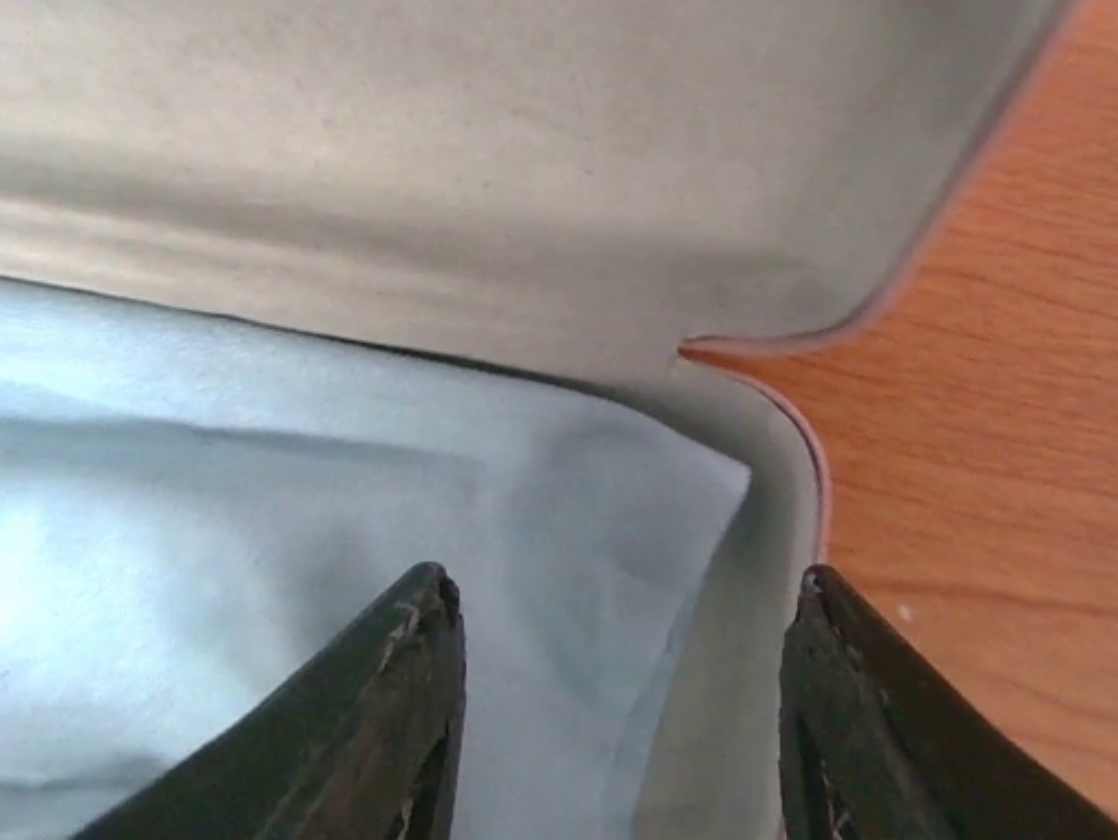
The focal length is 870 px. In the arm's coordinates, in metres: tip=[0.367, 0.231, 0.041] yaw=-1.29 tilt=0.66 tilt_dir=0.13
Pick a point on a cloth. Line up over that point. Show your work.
Cloth: pixel (160, 498)
Where the gripper would land: (607, 568)
Error right in the picture ≈ -0.061 m
Error up in the picture ≈ 0.010 m
Picture right, in the arm's axes = (cos(yaw), sin(yaw)) = (cos(-1.29), sin(-1.29)) = (0.277, -0.961)
Picture up, in the arm's axes = (-sin(yaw), cos(yaw)) = (0.961, 0.277)
Move = error right * picture right + error up * picture up = -0.061 * (0.277, -0.961) + 0.010 * (0.961, 0.277) = (-0.007, 0.061) m
Target = tip + move = (0.367, 0.231) + (-0.007, 0.061) = (0.360, 0.292) m
Length of the move = sqrt((-0.007)^2 + 0.061^2) = 0.061 m
Lined up to begin with (within 0.02 m)? 0.061 >= 0.02, so no
